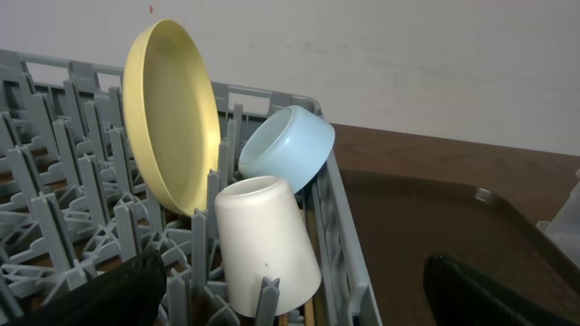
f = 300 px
how far ahead of the gripper tips is the cup seen at [265, 241] along its axis
I need it in inches. Just the number. -> 3
I want to know how far the plate seen at [172, 123] is from the camera. I need it in inches. Just the number. -> 12
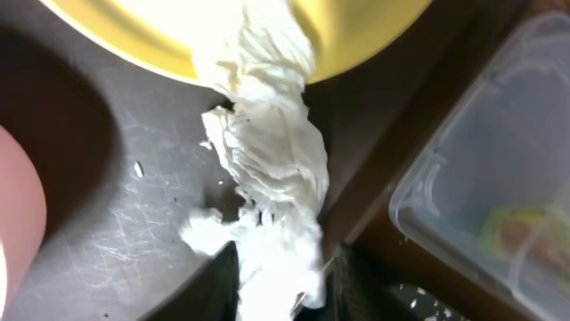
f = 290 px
how far ahead of the gripper tips is the white tissue seen at [254, 62] along its axis
I need it in inches. Just the number. -> 2
